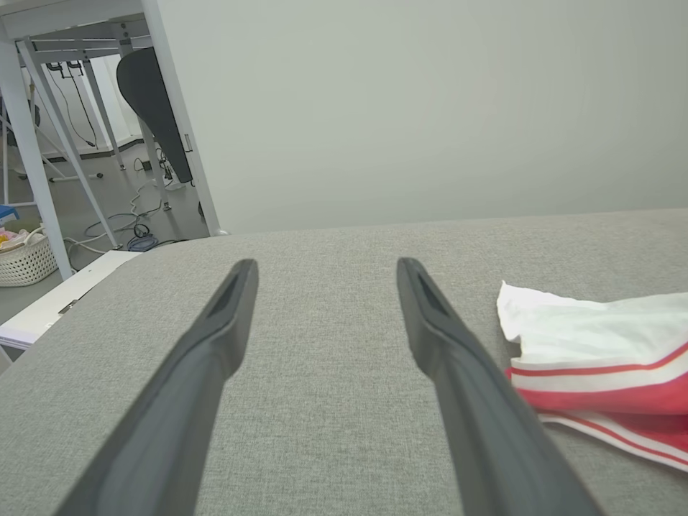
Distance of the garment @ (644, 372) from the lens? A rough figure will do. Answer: I'd say 21 centimeters.
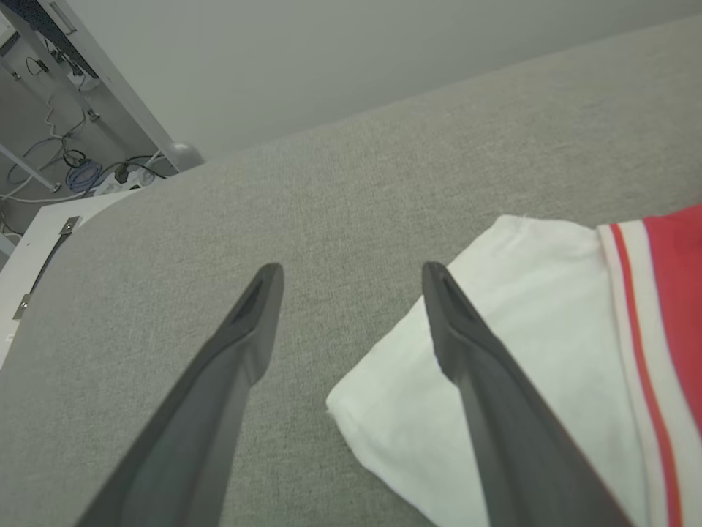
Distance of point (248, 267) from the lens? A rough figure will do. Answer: I'd say 21 centimeters.
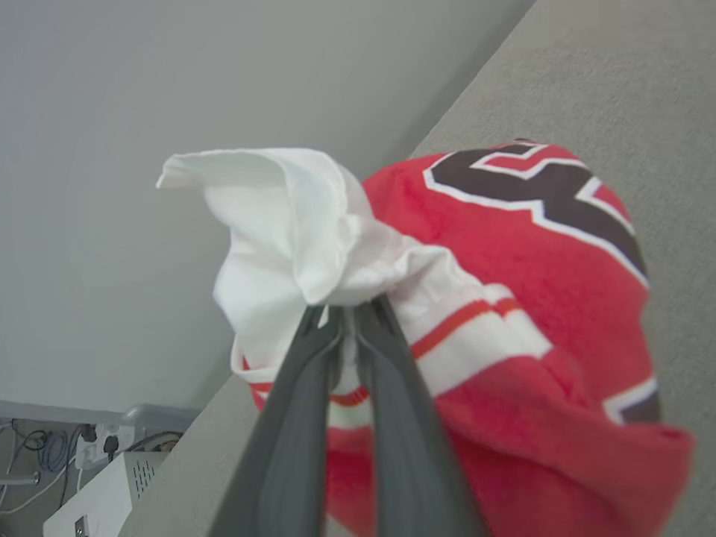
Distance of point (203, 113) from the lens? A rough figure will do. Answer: I'd say 39 centimeters.
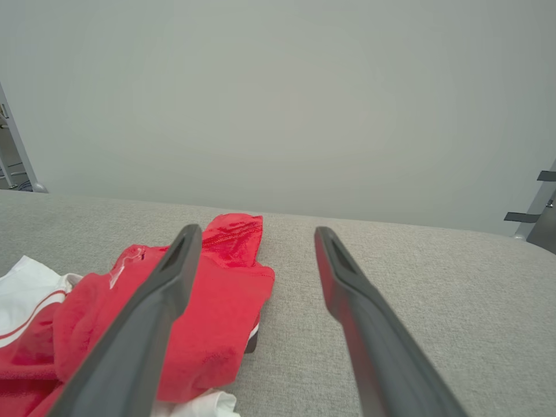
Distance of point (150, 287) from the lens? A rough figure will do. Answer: I'd say 8 centimeters.
